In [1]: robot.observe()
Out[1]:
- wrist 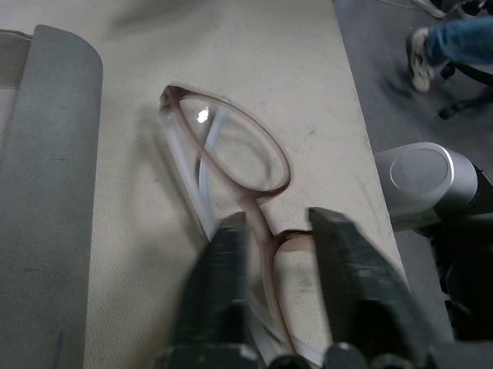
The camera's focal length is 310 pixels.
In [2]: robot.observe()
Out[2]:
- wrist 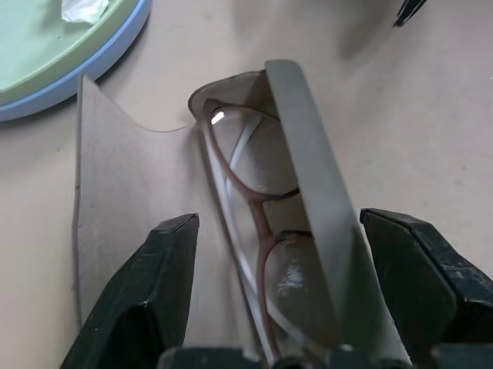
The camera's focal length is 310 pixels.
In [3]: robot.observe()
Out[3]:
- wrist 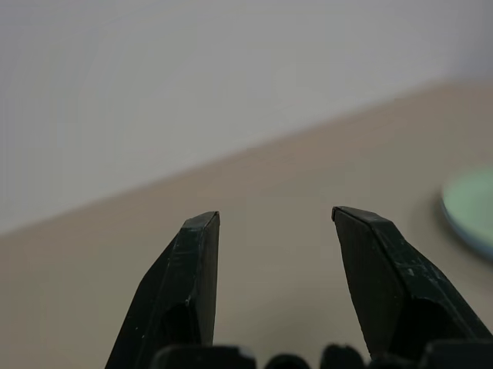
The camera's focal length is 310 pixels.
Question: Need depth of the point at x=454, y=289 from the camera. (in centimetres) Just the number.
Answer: 6.3

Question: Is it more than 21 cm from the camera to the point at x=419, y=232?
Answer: yes

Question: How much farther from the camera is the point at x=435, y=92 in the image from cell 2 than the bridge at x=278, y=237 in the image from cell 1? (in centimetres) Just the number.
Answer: 3.1

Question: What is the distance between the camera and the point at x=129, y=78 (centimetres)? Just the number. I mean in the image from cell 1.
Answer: 14.0

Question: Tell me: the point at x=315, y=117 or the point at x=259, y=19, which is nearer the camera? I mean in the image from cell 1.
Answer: point at x=315, y=117

